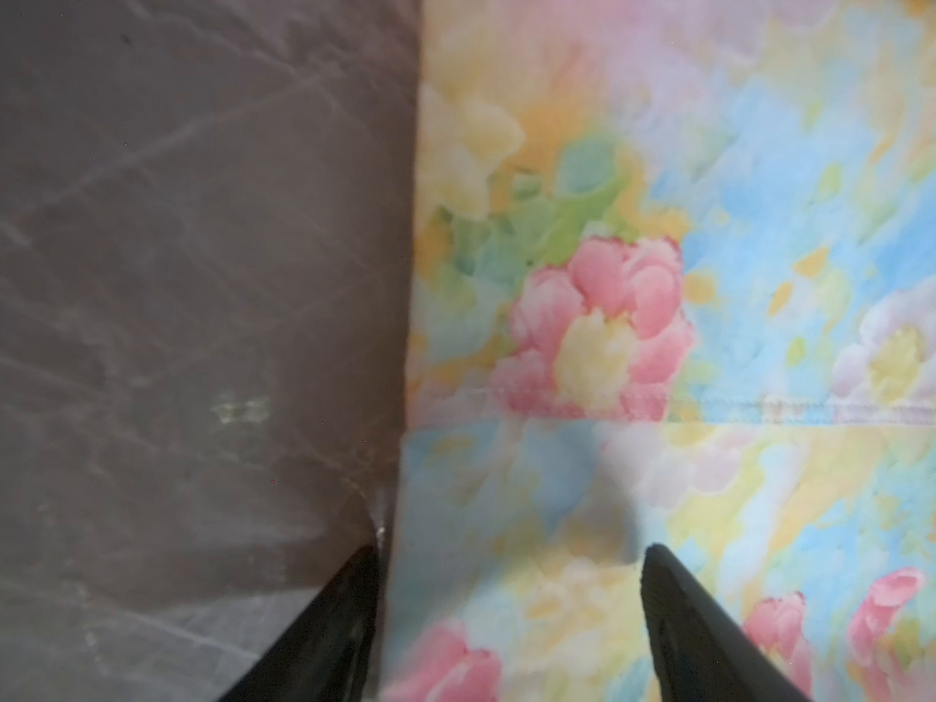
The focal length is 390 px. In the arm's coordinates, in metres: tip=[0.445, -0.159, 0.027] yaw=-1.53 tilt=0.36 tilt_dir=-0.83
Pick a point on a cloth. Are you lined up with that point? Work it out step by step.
Cloth: at (752, 303)
Going straight down, the gripper lands at: (516, 567)
Offset right in the picture: about 0.052 m
Offset up in the picture: about 0.059 m
Picture right, in the arm's axes = (cos(yaw), sin(yaw)) = (cos(-1.53), sin(-1.53)) = (0.041, -0.999)
Picture up, in the arm's axes = (-sin(yaw), cos(yaw)) = (0.999, 0.041)
Move = offset right * picture right + offset up * picture up = 0.052 * (0.041, -0.999) + 0.059 * (0.999, 0.041) = (0.061, -0.050) m
Goal = tip + move = (0.445, -0.159) + (0.061, -0.050) = (0.506, -0.209) m
Distance to move = sqrt(0.061^2 + (-0.050)^2) = 0.079 m
Lined up (within 0.02 m)? 0.079 >= 0.02, so no
